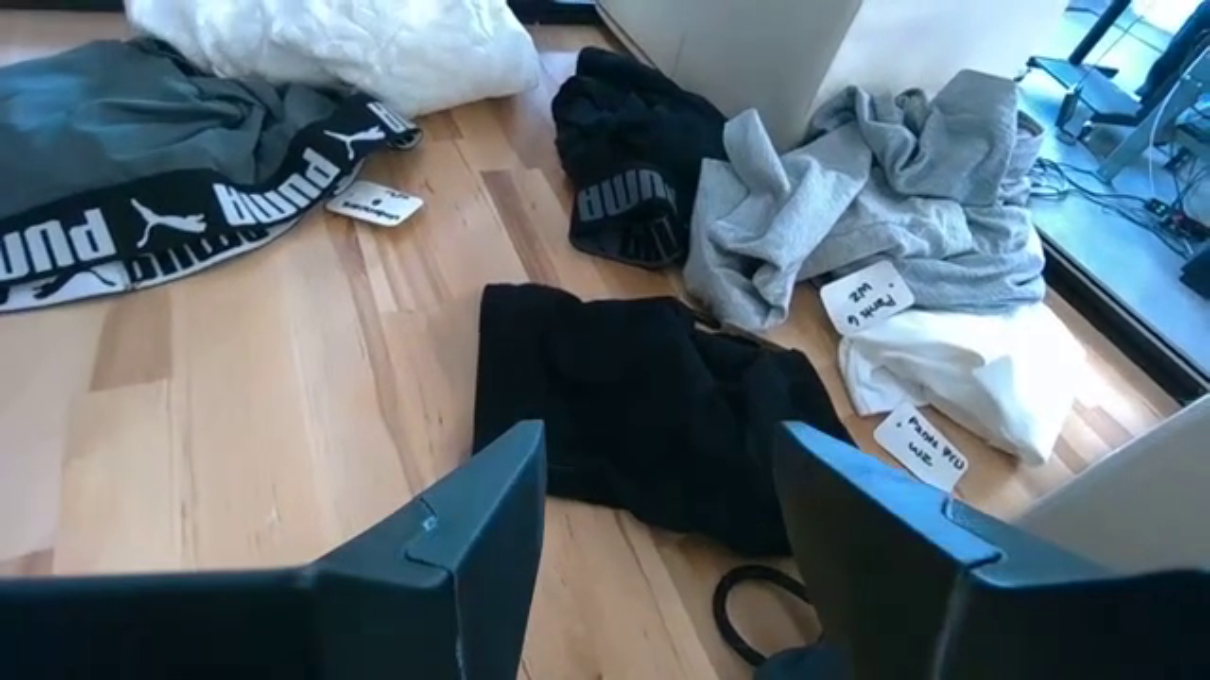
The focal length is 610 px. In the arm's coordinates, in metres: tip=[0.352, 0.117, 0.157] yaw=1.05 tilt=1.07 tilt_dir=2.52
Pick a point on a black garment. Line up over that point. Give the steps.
Black garment: at (643, 416)
Spot straight below the gripper: (562, 668)
Error right in the picture ~ 0.028 m
Error up in the picture ~ 0.102 m
Picture right, in the arm's axes = (cos(yaw), sin(yaw)) = (cos(1.05), sin(1.05)) = (0.498, 0.867)
Picture up, in the arm's axes = (-sin(yaw), cos(yaw)) = (-0.867, 0.498)
Move = error right * picture right + error up * picture up = 0.028 * (0.498, 0.867) + 0.102 * (-0.867, 0.498) = (-0.074, 0.075) m
Goal = tip + move = (0.352, 0.117) + (-0.074, 0.075) = (0.278, 0.192) m
Length of the move = sqrt((-0.074)**2 + 0.075**2) = 0.105 m
Lined up before moving (within 0.02 m)? 0.105 >= 0.02, so no
